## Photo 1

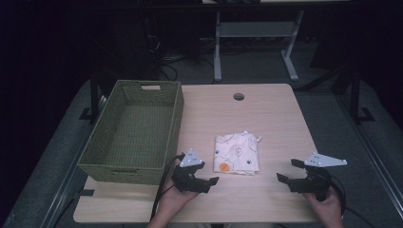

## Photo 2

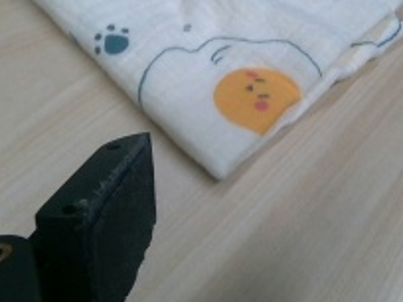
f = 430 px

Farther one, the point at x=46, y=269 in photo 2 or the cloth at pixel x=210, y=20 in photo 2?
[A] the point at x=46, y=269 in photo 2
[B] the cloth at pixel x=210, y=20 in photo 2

B

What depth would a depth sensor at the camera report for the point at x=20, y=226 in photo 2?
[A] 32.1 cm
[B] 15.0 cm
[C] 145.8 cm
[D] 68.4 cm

B

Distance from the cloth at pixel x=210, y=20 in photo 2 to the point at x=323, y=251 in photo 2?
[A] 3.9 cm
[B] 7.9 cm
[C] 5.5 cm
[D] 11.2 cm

D

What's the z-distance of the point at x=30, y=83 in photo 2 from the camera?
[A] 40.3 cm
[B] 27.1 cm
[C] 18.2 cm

C

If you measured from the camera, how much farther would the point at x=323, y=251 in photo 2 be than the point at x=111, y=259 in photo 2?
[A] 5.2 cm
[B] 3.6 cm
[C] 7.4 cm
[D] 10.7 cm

C

